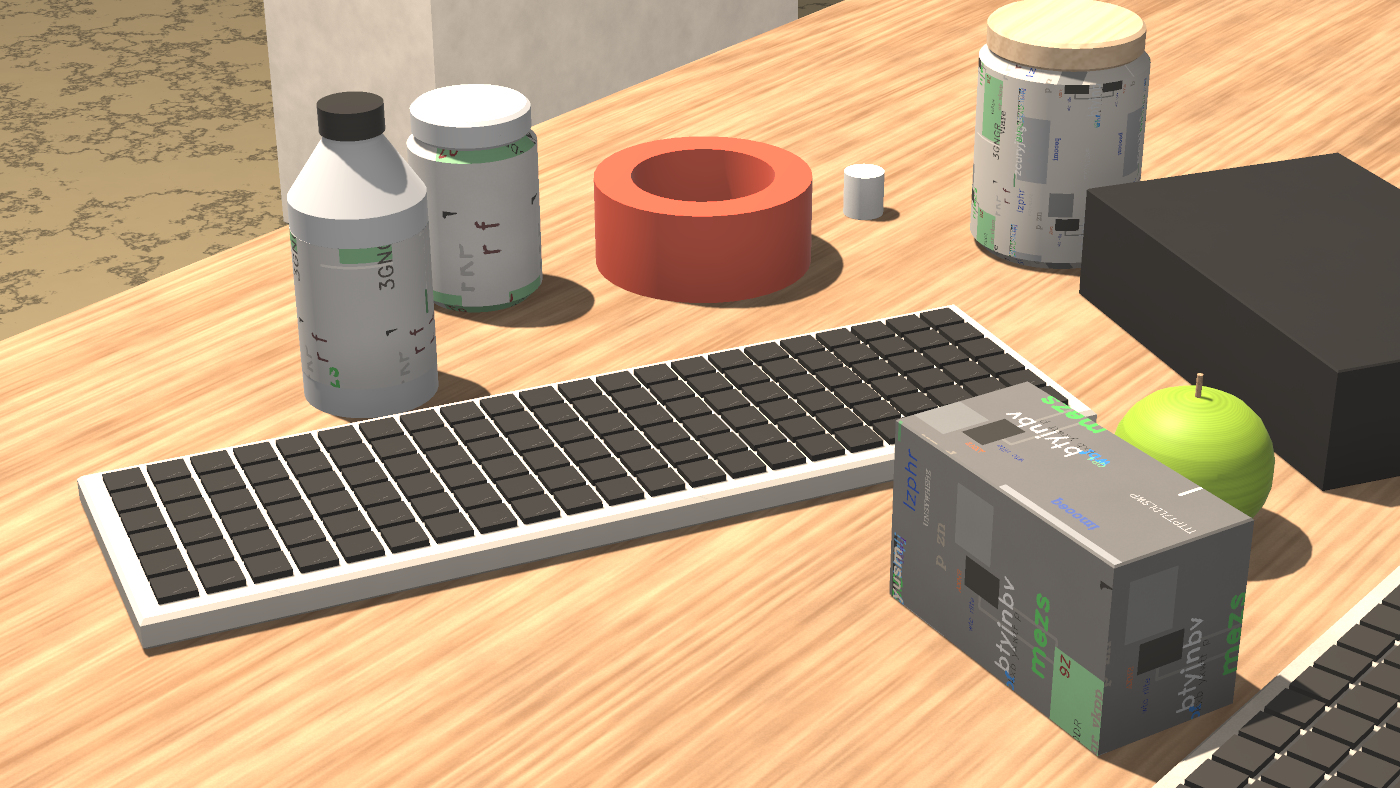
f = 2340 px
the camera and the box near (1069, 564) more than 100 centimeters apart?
No.
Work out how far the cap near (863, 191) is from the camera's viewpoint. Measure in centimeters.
Approximately 129.1 centimeters.
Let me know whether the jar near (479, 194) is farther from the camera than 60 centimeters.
Yes.
